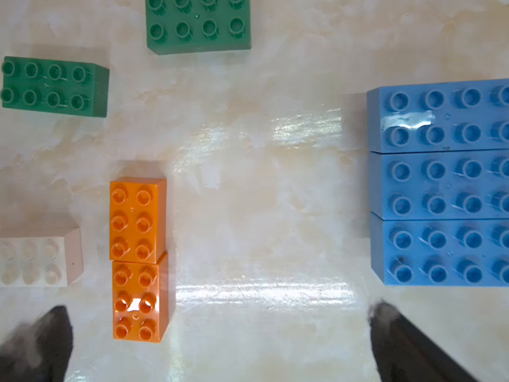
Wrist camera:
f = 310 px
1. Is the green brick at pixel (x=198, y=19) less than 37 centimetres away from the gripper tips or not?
yep
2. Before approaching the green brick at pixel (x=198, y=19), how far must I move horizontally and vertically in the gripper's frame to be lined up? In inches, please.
The alignment correction needed for the green brick at pixel (x=198, y=19) in the gripper's frame is 0.5 inches left and 2.7 inches up.
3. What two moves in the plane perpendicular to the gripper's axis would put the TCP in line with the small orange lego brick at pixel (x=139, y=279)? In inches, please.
The gripper should go 1.9 inches left and 2.6 inches down.
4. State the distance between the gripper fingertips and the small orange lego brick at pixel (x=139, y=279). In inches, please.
4.4 inches from the fingertips.
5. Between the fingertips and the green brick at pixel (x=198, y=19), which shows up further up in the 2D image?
The green brick at pixel (x=198, y=19) is further up in the 2D image.
